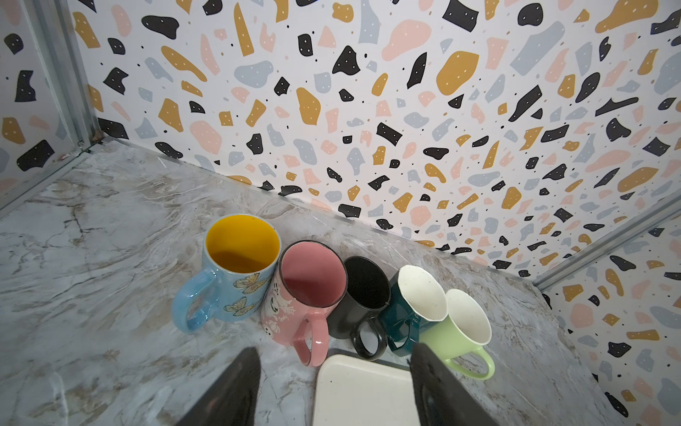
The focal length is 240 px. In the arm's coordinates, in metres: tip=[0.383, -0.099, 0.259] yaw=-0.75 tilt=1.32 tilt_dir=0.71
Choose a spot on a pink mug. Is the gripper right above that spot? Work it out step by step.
Pink mug: pixel (308, 287)
Spot straight below the gripper: below the picture
Offset right in the picture ≈ 0.044 m
Offset up in the picture ≈ 0.171 m
Picture right, in the arm's axes = (cos(yaw), sin(yaw)) = (cos(-0.75), sin(-0.75)) = (0.732, -0.682)
Picture up, in the arm's axes = (-sin(yaw), cos(yaw)) = (0.682, 0.732)
Move = offset right · picture right + offset up · picture up = 0.044 · (0.732, -0.682) + 0.171 · (0.682, 0.732) = (0.149, 0.095) m
Target = tip + move = (0.383, -0.099) + (0.149, 0.095) = (0.532, -0.004) m
Length of the move = √(0.149² + 0.095²) = 0.177 m
Lined up (within 0.02 m)? 0.177 ≥ 0.02, so no
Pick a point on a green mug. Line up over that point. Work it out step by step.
Green mug: pixel (459, 334)
Spot straight below the gripper: below the picture
Offset right in the picture ≈ 0.255 m
Offset up in the picture ≈ 0.115 m
Picture right, in the arm's axes = (cos(yaw), sin(yaw)) = (cos(-0.75), sin(-0.75)) = (0.732, -0.682)
Picture up, in the arm's axes = (-sin(yaw), cos(yaw)) = (0.682, 0.732)
Move = offset right · picture right + offset up · picture up = 0.255 · (0.732, -0.682) + 0.115 · (0.682, 0.732) = (0.265, -0.090) m
Target = tip + move = (0.383, -0.099) + (0.265, -0.090) = (0.648, -0.189) m
Length of the move = √(0.265² + (-0.090)²) = 0.280 m
Lined up already (within 0.02 m)? 0.280 ≥ 0.02, so no
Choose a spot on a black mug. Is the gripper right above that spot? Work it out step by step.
Black mug: pixel (360, 306)
Spot straight below the gripper: below the picture
Offset right in the picture ≈ 0.100 m
Offset up in the picture ≈ 0.125 m
Picture right, in the arm's axes = (cos(yaw), sin(yaw)) = (cos(-0.75), sin(-0.75)) = (0.732, -0.682)
Picture up, in the arm's axes = (-sin(yaw), cos(yaw)) = (0.682, 0.732)
Move = offset right · picture right + offset up · picture up = 0.100 · (0.732, -0.682) + 0.125 · (0.682, 0.732) = (0.158, 0.023) m
Target = tip + move = (0.383, -0.099) + (0.158, 0.023) = (0.541, -0.076) m
Length of the move = √(0.158² + 0.023²) = 0.160 m
Lined up (within 0.02 m)? 0.160 ≥ 0.02, so no
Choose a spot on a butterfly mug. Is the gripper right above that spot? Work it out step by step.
Butterfly mug: pixel (242, 243)
Spot straight below the gripper: below the picture
Offset right in the picture ≈ -0.062 m
Offset up in the picture ≈ 0.185 m
Picture right, in the arm's axes = (cos(yaw), sin(yaw)) = (cos(-0.75), sin(-0.75)) = (0.732, -0.682)
Picture up, in the arm's axes = (-sin(yaw), cos(yaw)) = (0.682, 0.732)
Move = offset right · picture right + offset up · picture up = -0.062 · (0.732, -0.682) + 0.185 · (0.682, 0.732) = (0.081, 0.178) m
Target = tip + move = (0.383, -0.099) + (0.081, 0.178) = (0.464, 0.079) m
Length of the move = √(0.081² + 0.178²) = 0.196 m
Lined up (within 0.02 m)? 0.196 ≥ 0.02, so no
